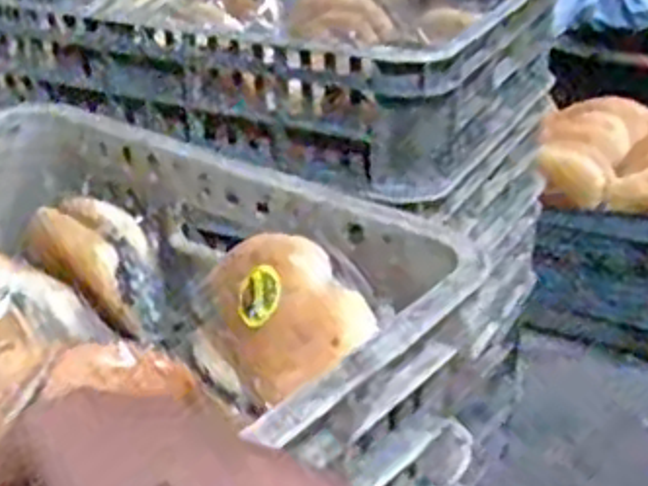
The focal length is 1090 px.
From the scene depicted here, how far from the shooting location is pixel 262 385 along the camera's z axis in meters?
0.615

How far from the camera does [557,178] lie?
1758mm

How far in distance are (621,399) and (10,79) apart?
99.9cm

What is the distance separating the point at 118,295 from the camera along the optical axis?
743 millimetres

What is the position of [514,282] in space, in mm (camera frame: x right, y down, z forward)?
(228, 45, 1368)

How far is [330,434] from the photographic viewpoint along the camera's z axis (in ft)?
1.692

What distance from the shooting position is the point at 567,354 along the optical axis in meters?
1.652

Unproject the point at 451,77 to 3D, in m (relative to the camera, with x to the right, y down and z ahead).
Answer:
(0.114, -0.149, 0.992)

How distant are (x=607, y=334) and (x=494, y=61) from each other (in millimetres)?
672

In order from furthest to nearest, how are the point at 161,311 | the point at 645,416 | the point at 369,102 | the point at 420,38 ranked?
the point at 645,416 → the point at 420,38 → the point at 369,102 → the point at 161,311

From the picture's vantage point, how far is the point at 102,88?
111.9 centimetres

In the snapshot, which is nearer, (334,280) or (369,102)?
(334,280)

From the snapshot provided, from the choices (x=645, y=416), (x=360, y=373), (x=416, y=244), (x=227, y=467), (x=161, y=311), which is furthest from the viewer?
(x=645, y=416)

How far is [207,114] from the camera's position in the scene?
3.501 feet

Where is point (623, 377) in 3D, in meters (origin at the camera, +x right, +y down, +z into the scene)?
(0.431, 0.192, 1.667)

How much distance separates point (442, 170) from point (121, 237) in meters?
0.375

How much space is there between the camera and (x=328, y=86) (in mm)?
1007

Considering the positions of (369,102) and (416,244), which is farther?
(369,102)

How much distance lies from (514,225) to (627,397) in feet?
1.519

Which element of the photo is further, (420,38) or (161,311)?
(420,38)

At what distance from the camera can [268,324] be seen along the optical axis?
61.7 cm

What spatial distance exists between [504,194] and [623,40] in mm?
1187

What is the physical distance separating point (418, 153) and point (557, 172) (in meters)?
0.793
